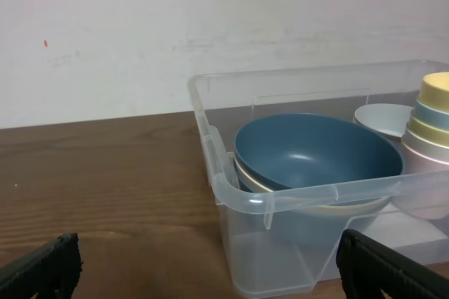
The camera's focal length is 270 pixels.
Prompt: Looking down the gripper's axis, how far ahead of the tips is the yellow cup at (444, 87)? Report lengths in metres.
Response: 0.189 m

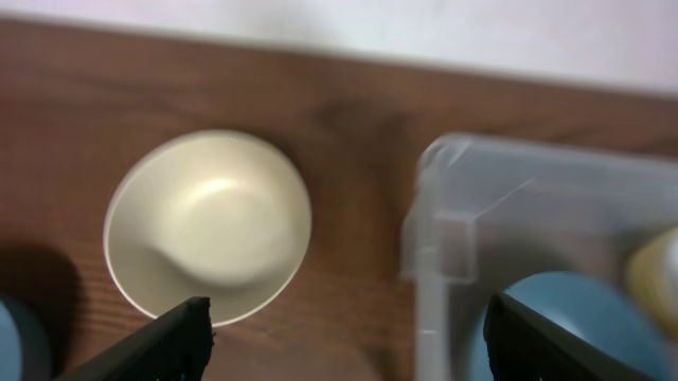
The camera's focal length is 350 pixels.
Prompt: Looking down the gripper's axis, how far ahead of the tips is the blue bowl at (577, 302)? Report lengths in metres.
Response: 0.145 m

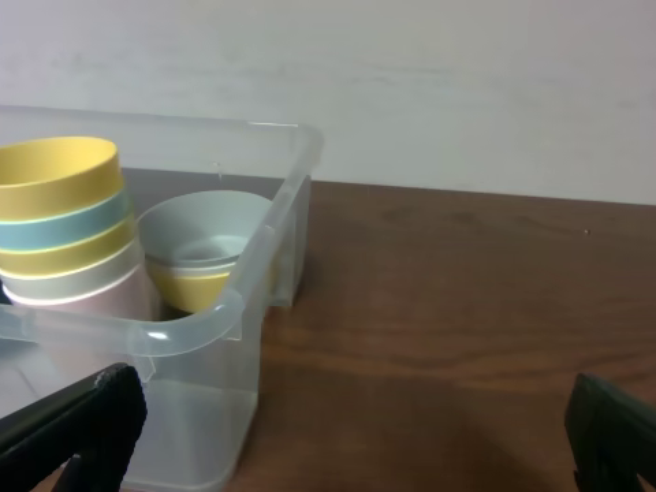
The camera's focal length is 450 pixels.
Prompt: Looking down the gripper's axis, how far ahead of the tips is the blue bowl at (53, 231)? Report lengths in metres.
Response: 0.129 m

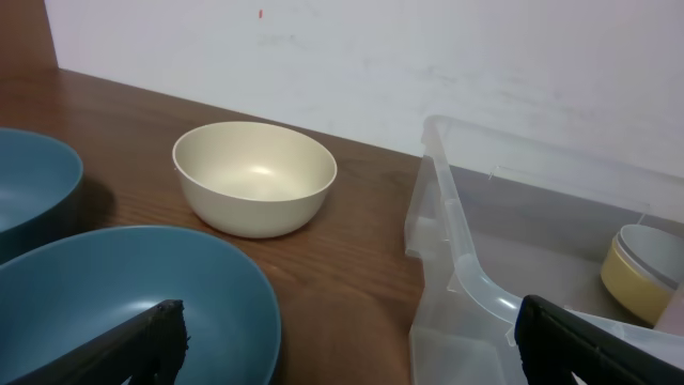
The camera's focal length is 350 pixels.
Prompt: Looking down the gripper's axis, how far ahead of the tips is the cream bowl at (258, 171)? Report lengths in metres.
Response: 0.342 m

